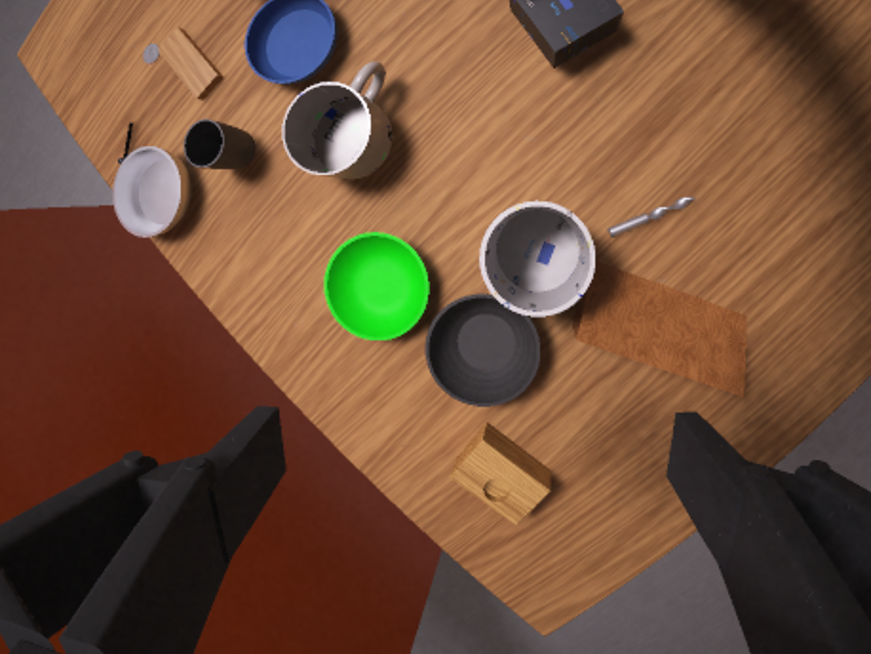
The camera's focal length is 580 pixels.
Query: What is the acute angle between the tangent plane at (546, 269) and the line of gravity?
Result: roughly 90°
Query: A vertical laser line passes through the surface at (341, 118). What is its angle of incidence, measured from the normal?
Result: roughly 0°
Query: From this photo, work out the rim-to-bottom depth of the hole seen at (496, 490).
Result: roughly 0.4 in
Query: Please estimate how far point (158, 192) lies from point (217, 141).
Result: roughly 3.5 in
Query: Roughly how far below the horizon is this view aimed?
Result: roughly 75°
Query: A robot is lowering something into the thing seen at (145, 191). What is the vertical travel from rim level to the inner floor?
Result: roughly 1.1 in
